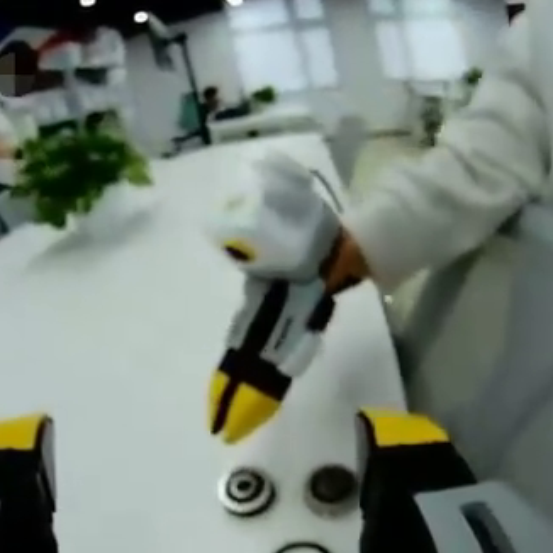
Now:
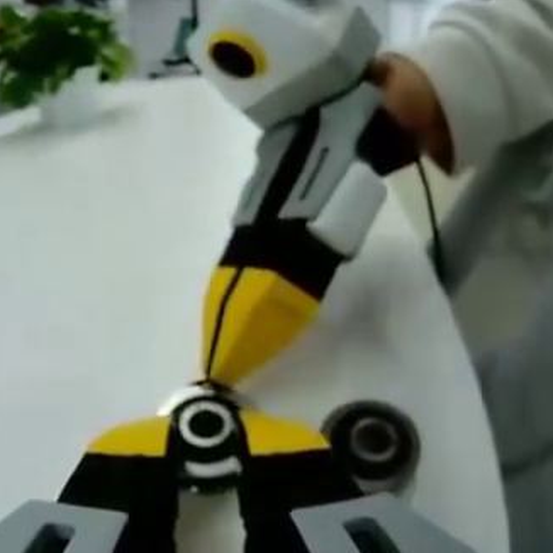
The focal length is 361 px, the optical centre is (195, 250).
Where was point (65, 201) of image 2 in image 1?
[127, 330]
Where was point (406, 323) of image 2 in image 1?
[366, 404]
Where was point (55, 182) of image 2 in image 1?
[112, 310]
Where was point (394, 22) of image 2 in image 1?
[380, 42]
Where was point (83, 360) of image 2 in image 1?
[171, 453]
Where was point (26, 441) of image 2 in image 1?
[148, 503]
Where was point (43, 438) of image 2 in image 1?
[157, 499]
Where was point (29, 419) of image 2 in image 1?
[147, 491]
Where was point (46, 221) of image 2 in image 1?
[118, 351]
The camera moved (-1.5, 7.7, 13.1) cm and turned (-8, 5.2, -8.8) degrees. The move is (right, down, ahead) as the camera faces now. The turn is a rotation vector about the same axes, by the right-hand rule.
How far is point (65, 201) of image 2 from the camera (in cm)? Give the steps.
Same point in image 1: (127, 330)
Lens distortion: too large to triangulate
Depth: about 36.2 cm
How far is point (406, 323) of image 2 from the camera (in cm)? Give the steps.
Same point in image 1: (366, 404)
Lens distortion: too large to triangulate
Depth: about 18.4 cm
